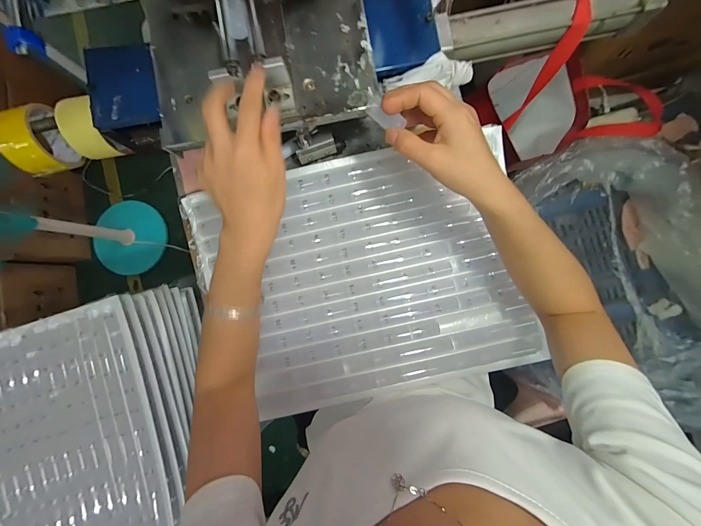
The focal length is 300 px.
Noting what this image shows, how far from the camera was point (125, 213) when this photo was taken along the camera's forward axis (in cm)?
109.6

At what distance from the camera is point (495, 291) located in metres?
0.418

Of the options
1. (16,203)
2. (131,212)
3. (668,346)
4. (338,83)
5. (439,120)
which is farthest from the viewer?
(131,212)

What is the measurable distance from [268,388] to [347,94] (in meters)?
0.396

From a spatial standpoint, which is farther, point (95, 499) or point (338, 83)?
point (95, 499)

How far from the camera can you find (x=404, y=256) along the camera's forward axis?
42.4cm

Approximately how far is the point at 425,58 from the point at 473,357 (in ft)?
1.303

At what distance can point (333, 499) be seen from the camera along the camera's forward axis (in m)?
0.211

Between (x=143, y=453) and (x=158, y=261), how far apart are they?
2.652ft

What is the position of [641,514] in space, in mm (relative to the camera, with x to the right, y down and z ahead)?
(164, 142, 167)

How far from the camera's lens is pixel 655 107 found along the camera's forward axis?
0.618 m

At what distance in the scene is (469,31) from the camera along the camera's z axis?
381 mm

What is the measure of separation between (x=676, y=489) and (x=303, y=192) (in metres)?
0.426

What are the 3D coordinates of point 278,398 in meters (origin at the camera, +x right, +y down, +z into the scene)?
(-0.105, 0.196, 0.429)

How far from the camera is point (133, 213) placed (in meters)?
1.106

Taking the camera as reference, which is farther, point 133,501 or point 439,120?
point 133,501

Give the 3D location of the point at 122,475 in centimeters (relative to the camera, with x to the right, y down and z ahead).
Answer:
(-42.0, 39.2, 54.7)

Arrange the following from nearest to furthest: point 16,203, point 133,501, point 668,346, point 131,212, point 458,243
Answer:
point 458,243
point 133,501
point 668,346
point 16,203
point 131,212

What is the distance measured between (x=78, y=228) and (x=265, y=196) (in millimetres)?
1024

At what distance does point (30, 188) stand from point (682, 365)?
5.770ft

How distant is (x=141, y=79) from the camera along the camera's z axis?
1.218 feet

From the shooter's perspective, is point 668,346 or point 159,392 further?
point 668,346

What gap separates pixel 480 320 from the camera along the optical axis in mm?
430
